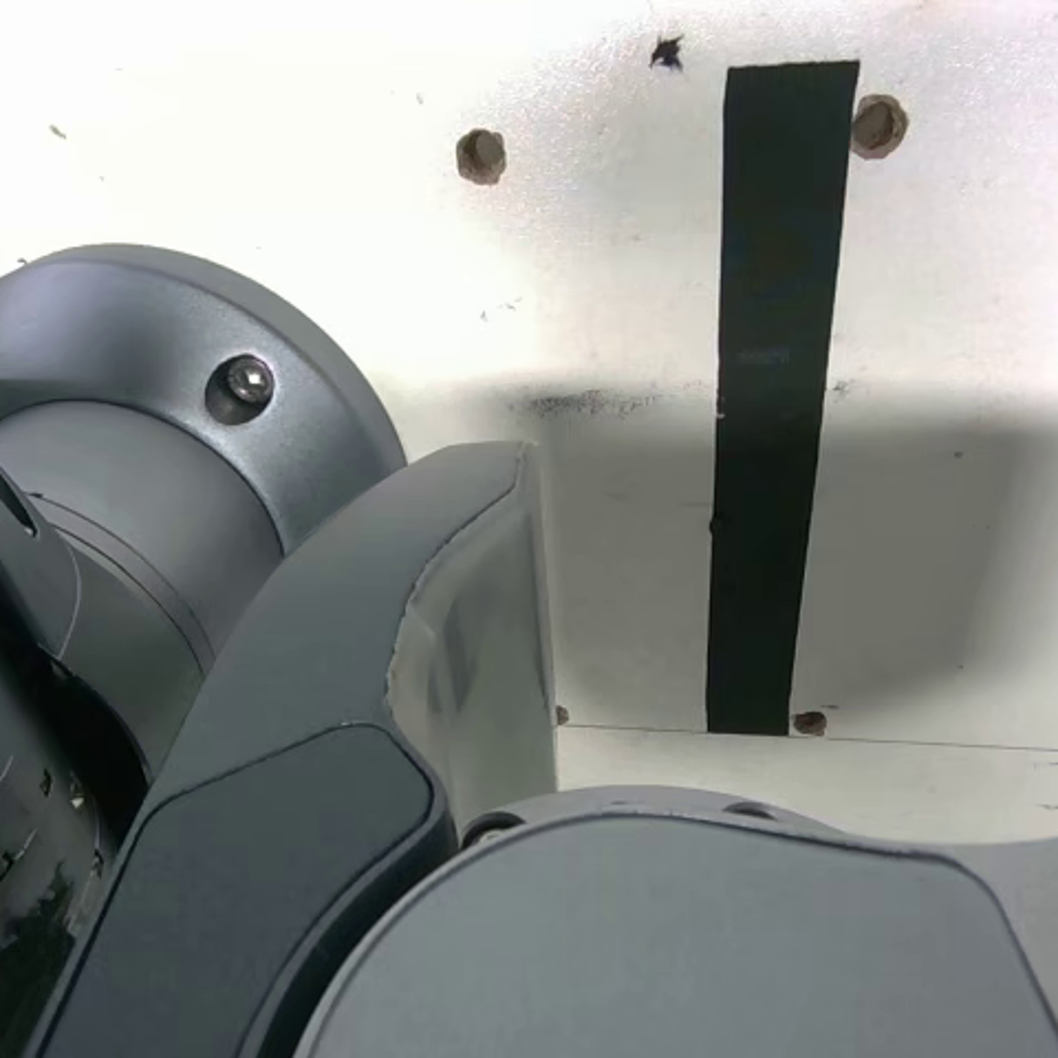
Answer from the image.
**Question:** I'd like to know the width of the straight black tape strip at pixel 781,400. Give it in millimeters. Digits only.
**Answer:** 20

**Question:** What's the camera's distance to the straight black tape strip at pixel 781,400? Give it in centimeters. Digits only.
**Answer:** 16.4

